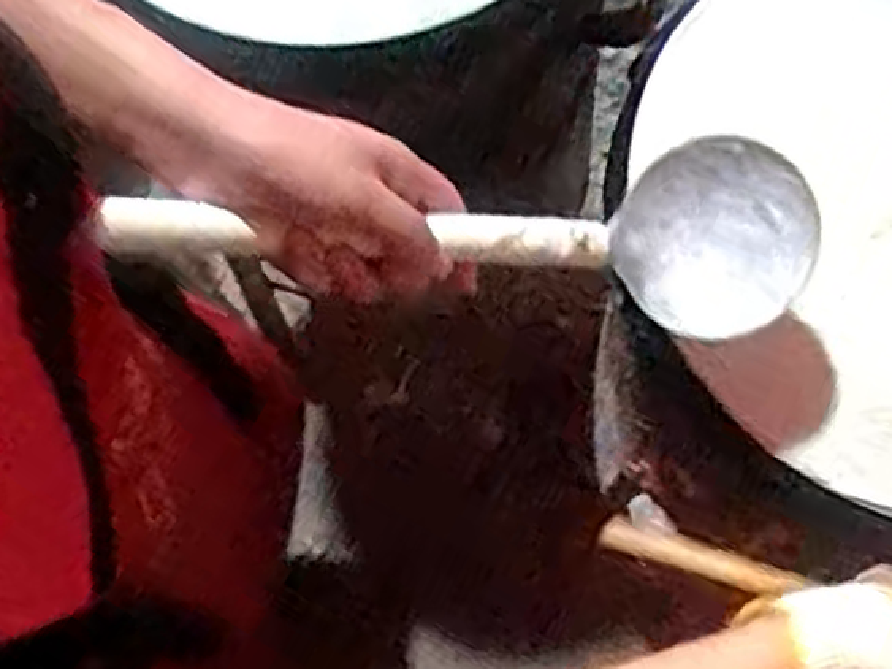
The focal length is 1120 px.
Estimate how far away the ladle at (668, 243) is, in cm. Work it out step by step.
Opposite edges: (96, 238), (819, 238)
Actual span: about 32.1 cm
Apparent span = 819 - 96 = 723 px
Depth = focal length * actual span / apparent span = 1120 * 32.1 / 723 = 49.7 cm
